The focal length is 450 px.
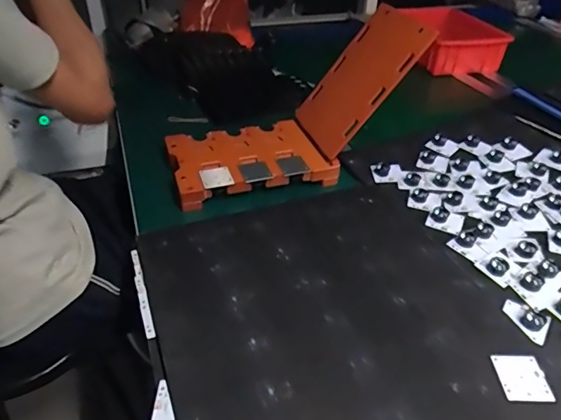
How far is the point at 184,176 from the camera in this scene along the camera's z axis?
66.3cm

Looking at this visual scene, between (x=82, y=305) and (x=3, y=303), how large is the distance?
0.300 ft

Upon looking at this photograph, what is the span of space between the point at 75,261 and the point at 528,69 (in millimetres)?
1480

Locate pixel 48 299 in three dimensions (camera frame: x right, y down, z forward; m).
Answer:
(-0.300, 0.116, 0.576)

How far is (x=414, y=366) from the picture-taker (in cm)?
44.6

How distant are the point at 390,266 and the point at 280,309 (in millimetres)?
155

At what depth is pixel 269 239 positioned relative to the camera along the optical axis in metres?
0.57

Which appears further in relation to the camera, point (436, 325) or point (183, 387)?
point (436, 325)

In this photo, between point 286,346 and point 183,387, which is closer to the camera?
point 183,387

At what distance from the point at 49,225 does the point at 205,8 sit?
2.276 ft

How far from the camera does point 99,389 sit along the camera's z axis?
1104 mm

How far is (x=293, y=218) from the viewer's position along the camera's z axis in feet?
2.01

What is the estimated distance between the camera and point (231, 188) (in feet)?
2.15

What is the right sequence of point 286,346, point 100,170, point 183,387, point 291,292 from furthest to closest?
point 100,170 > point 291,292 > point 286,346 > point 183,387

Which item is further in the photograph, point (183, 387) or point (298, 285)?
point (298, 285)

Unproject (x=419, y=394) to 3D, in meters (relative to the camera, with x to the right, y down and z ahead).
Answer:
(0.132, 0.176, 0.423)

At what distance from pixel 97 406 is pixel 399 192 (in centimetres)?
92.6

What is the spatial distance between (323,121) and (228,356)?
43.0cm

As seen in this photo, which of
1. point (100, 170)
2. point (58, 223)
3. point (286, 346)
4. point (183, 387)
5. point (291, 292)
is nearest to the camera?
point (183, 387)

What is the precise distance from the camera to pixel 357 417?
402 millimetres

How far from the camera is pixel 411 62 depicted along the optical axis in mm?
627

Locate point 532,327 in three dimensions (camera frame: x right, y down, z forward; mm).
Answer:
(277, 129, 490)

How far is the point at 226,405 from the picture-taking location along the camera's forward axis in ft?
1.32
